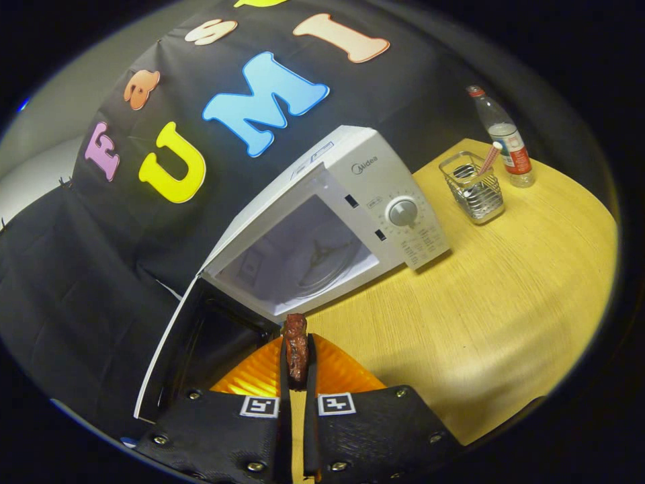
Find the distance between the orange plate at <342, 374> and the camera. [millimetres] Approximately 88 millimetres.
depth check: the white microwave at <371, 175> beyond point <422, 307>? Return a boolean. False
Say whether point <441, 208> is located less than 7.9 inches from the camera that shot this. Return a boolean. False
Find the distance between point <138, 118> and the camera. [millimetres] Approximately 494 millimetres.
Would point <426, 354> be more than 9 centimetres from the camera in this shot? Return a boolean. True
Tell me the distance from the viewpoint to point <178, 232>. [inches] Approximately 30.1 inches.
